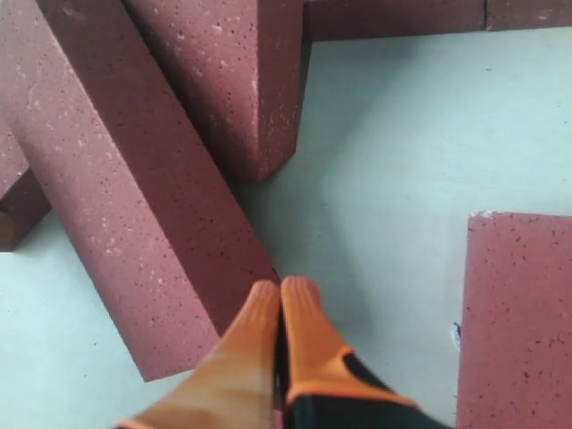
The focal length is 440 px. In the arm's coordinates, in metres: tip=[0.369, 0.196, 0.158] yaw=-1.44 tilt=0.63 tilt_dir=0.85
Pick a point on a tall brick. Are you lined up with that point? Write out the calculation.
Tall brick: at (227, 55)
Spot straight below the gripper: (398, 275)
Error right in the image ≈ -0.075 m
Error up in the image ≈ 0.121 m
Image right, in the arm's axes = (cos(yaw), sin(yaw)) = (cos(-1.44), sin(-1.44)) = (0.130, -0.991)
Image up, in the arm's axes = (-sin(yaw), cos(yaw)) = (0.991, 0.130)
Move = error right × image right + error up × image up = -0.075 × (0.130, -0.991) + 0.121 × (0.991, 0.130) = (0.110, 0.090) m
New position = tip + move = (0.369, 0.196) + (0.110, 0.090) = (0.479, 0.286) m
Distance to move = √(0.110² + 0.090²) = 0.142 m
Lined up (within 0.02 m)? 0.142 ≥ 0.02, so no
